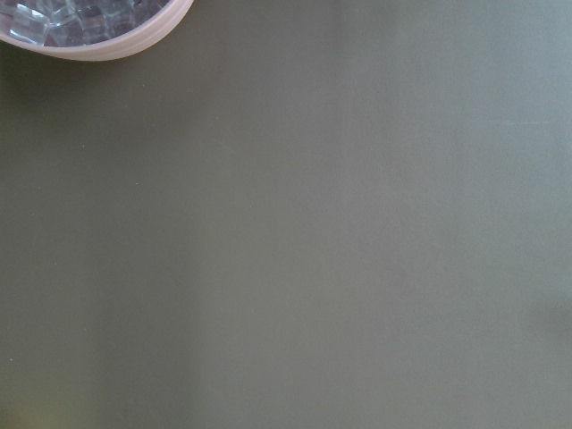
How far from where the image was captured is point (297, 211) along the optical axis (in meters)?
0.380

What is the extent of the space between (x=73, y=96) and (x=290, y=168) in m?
0.205

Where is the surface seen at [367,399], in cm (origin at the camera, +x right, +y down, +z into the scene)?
(7.5, 17.3, 38.4)

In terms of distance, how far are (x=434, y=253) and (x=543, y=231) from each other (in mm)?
107

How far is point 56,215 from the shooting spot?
0.371 meters

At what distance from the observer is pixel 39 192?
0.371m

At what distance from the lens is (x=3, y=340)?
370mm

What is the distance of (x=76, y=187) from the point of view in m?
0.372

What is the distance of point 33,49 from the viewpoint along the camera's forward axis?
27.7 cm

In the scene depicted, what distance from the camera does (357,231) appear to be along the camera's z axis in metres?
0.383

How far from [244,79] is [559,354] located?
393 mm

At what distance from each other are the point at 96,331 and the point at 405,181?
31.3cm

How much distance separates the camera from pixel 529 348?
1.280ft

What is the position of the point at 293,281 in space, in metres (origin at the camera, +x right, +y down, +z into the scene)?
(0.006, 0.063, 0.380)

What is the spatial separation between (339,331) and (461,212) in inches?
6.27

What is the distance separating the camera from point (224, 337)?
378 mm

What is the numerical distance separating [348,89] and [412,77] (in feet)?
0.201

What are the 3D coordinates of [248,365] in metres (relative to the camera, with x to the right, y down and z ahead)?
(-0.035, 0.139, 0.379)
